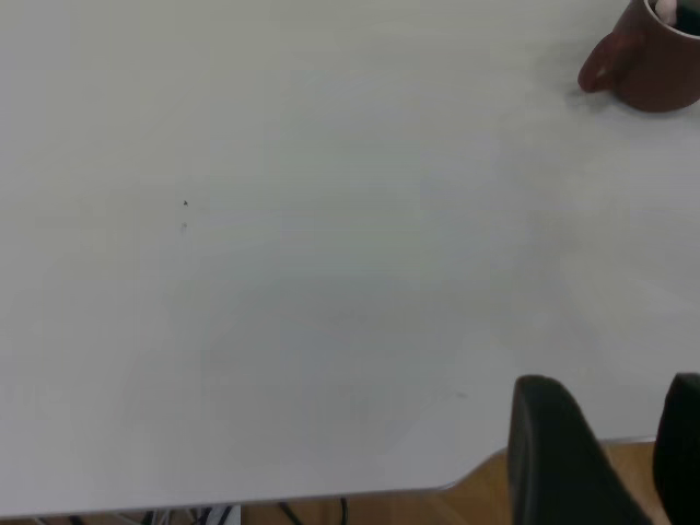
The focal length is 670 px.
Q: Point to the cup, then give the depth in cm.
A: (652, 62), 52.1 cm
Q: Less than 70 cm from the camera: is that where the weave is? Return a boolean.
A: I don't see the weave anywhere in the frame.
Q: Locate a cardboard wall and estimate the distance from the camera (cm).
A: I don't see any cardboard wall in this image.
